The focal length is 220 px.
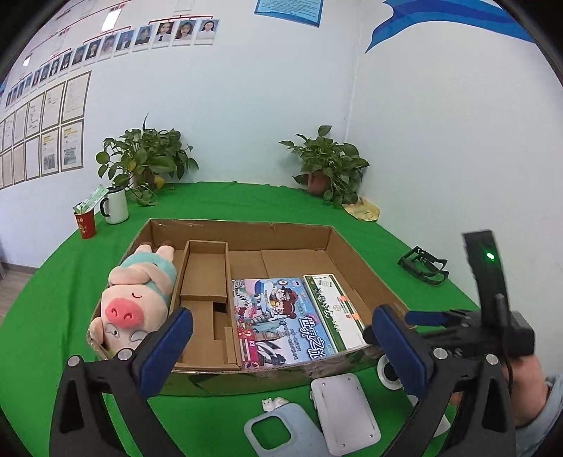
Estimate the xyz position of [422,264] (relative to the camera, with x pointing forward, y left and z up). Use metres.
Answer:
(0.588, -0.453, -0.065)

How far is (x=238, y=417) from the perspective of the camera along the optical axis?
0.604 feet

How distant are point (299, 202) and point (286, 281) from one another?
0.66 m

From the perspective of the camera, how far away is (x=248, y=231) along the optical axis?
49.0cm

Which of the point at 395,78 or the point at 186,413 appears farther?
the point at 395,78

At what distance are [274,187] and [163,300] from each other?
1028 mm

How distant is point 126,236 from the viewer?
49.0cm

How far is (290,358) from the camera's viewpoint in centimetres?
23.7

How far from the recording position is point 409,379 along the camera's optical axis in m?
0.06

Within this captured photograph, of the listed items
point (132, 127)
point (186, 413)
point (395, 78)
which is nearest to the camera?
point (186, 413)

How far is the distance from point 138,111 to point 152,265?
1094mm

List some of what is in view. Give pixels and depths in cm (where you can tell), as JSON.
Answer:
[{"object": "white case", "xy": [345, 411], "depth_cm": 18.4}, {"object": "black holder", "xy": [422, 265]}, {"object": "white mug", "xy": [114, 206], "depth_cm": 51.9}, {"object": "plush pig", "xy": [137, 292], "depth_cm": 20.0}, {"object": "inner cardboard divider", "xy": [206, 271], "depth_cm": 34.2}, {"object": "phone case", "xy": [282, 432]}]

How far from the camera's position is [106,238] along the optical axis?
0.46m

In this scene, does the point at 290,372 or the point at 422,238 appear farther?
the point at 422,238

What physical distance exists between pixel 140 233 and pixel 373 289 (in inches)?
18.10

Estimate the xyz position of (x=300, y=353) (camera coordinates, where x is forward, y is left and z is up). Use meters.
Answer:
(0.244, -0.023, -0.136)

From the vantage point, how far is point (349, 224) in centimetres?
81.8

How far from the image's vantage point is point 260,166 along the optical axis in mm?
1137
